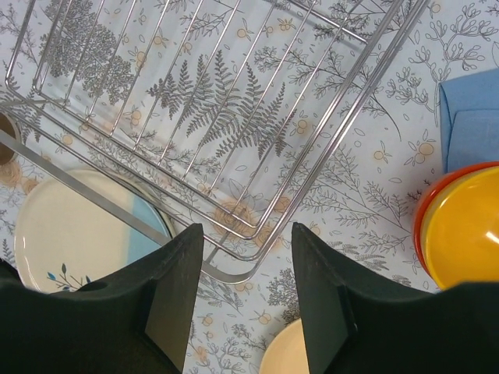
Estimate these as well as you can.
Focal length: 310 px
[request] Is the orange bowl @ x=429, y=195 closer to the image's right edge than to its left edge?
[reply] yes
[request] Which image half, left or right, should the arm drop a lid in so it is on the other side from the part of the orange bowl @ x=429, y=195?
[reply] left
